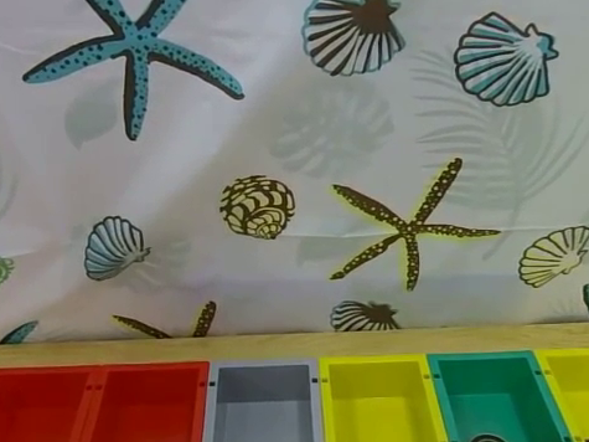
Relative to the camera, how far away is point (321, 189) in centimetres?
66.4

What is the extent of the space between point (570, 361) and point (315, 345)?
305mm

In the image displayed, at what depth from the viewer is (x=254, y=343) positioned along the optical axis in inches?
32.69

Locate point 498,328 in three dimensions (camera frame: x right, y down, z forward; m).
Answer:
(0.273, 0.160, 0.832)

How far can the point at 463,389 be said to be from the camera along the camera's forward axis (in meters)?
0.697

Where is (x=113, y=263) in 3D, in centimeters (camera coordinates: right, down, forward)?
(-20.6, 5.3, 70.8)

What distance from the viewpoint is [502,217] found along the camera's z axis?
0.698m

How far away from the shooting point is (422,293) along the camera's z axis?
30.70 inches

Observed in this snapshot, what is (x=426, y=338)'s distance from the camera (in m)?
0.829

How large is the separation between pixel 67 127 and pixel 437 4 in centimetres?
36.9

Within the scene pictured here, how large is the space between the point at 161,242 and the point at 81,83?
0.223 meters

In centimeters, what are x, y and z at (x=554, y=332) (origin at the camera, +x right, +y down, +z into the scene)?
(35.0, 16.6, 83.3)

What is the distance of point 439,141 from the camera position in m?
0.628

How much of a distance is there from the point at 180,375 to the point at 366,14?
45.5 centimetres

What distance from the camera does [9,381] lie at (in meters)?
0.676

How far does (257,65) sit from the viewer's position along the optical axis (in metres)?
0.556
